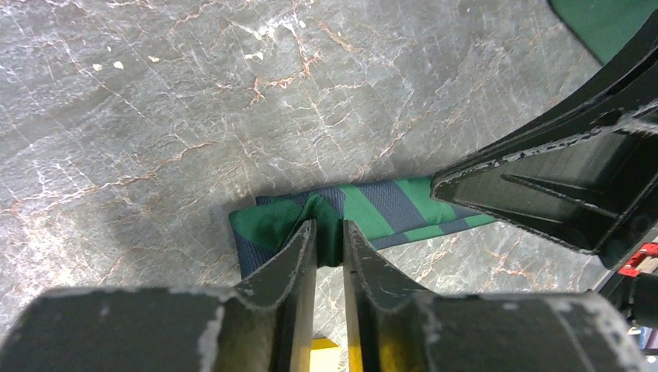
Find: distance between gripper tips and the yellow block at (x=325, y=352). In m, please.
0.069 m
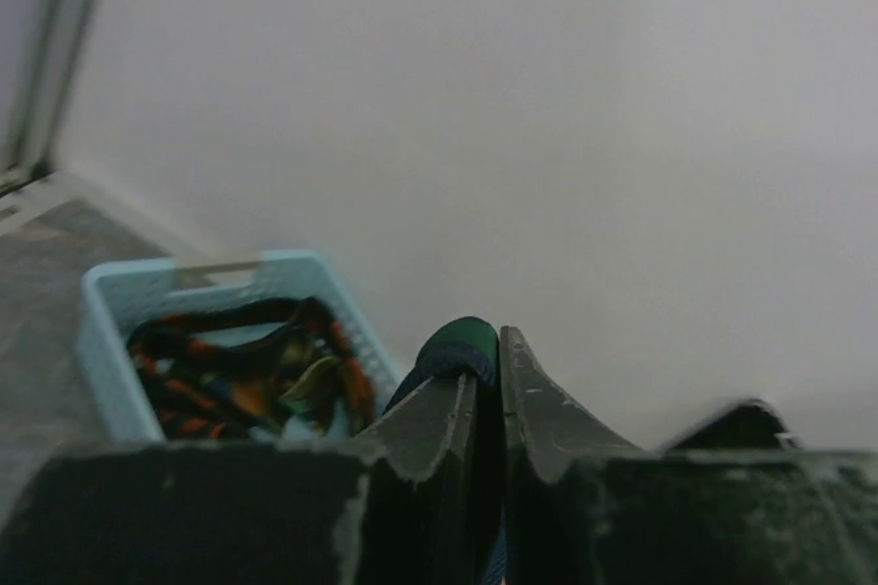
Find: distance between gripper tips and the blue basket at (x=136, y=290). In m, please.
0.400 m
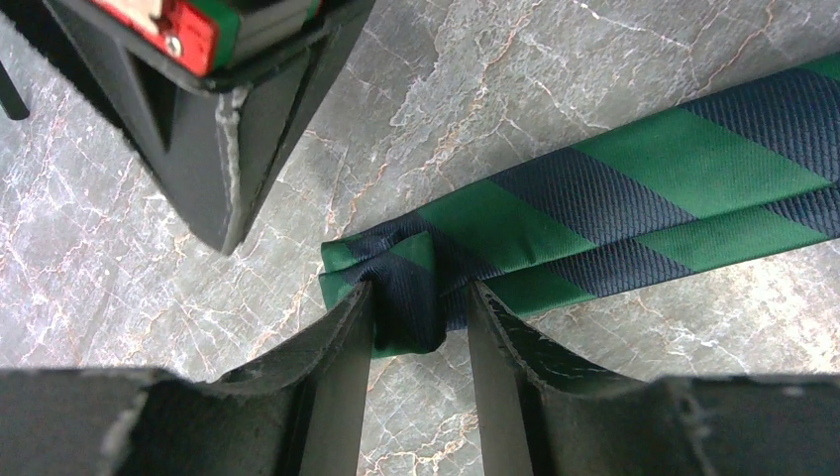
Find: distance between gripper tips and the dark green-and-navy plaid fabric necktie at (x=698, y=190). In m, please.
0.089 m
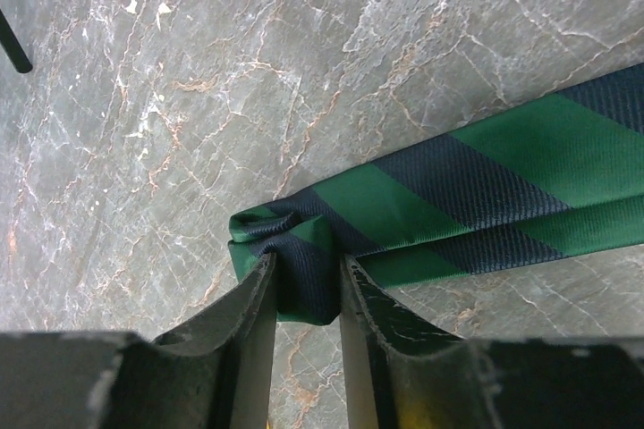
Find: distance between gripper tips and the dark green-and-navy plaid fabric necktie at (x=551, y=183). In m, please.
0.085 m
